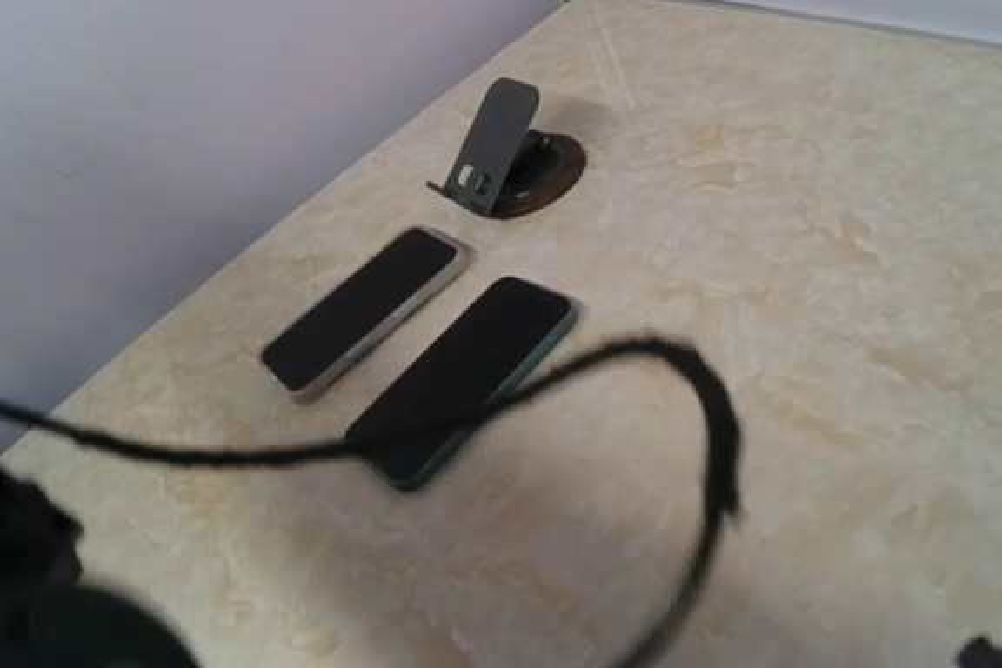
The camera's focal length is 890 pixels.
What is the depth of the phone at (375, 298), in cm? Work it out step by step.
Real span ~ 15.0 cm
Edges: (279, 382), (446, 237)
Span in the image = sqrt((446 - 279)**2 + (382 - 237)**2) = 221 px
Depth = focal length * real span / span in the image = 890 * 15.0 / 221 = 60.4 cm
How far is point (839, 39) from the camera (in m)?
0.648
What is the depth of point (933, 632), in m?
0.311
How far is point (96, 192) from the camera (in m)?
0.685
